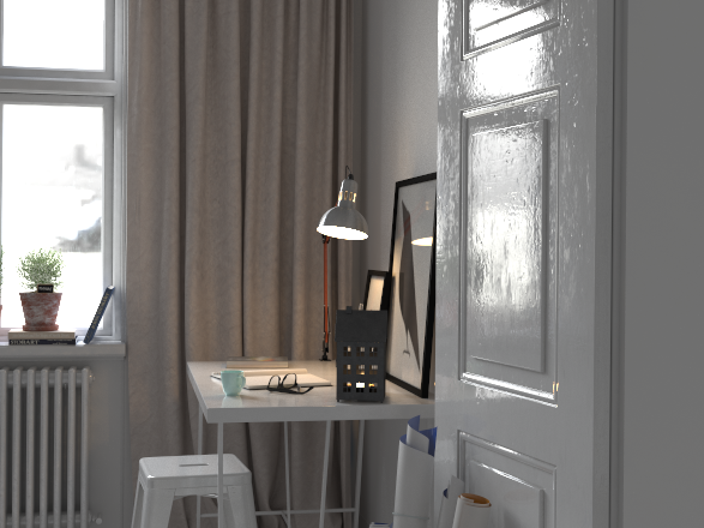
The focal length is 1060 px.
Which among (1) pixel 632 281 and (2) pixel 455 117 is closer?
(1) pixel 632 281

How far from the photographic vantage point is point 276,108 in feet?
12.9

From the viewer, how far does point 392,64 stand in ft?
11.9

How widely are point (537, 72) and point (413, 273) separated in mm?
1106

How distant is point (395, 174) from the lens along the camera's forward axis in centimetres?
358

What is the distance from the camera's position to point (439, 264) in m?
2.50

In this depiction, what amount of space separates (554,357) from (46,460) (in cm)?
235

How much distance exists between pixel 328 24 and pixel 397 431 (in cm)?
155

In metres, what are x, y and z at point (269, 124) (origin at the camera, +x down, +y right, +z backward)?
(-0.52, -0.31, -3.96)

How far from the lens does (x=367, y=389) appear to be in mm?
2776

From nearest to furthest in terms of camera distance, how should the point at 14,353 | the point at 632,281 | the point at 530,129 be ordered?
the point at 632,281, the point at 530,129, the point at 14,353

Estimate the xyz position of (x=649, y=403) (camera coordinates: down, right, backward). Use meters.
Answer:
(0.25, 0.53, -1.91)

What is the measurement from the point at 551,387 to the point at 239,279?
2024 millimetres

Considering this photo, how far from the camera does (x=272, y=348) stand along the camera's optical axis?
393cm

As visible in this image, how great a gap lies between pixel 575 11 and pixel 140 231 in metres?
2.28

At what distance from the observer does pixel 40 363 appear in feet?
12.8

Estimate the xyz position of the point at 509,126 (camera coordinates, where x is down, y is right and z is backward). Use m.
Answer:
(-0.28, 0.32, -2.19)

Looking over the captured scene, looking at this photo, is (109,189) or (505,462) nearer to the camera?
(505,462)

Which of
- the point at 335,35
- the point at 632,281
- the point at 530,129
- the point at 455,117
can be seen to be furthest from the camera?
the point at 335,35

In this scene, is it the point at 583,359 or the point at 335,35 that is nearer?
the point at 583,359

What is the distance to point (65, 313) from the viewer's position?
4.03 meters

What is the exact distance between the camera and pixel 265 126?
397cm

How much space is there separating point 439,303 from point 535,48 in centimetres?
68
